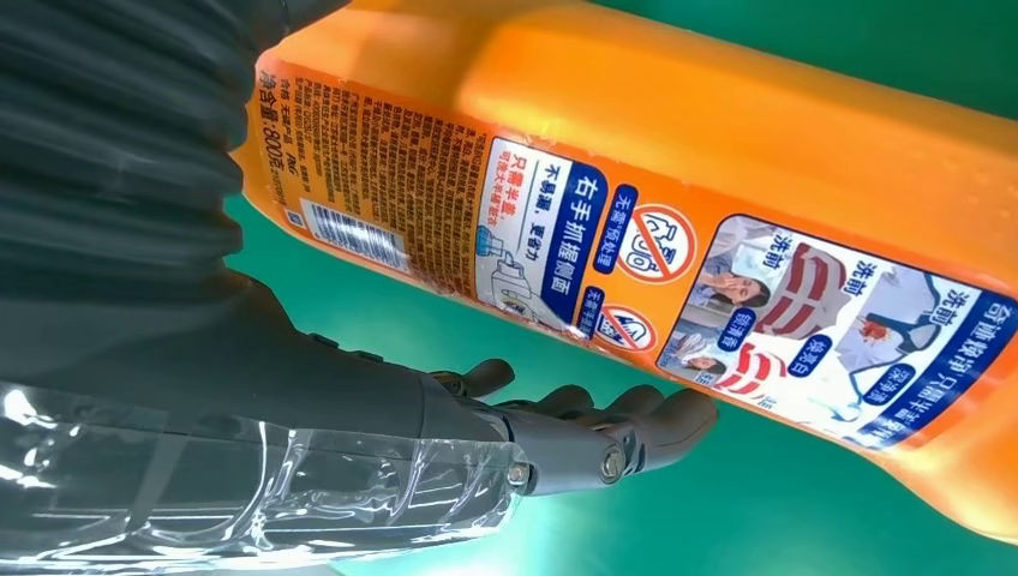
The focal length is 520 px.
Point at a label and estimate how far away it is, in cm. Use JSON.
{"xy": [592, 246], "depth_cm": 11.2}
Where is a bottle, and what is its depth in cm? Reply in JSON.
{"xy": [723, 210], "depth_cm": 9.8}
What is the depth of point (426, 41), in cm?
11.0
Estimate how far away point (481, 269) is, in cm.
13.0
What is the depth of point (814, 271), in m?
0.096
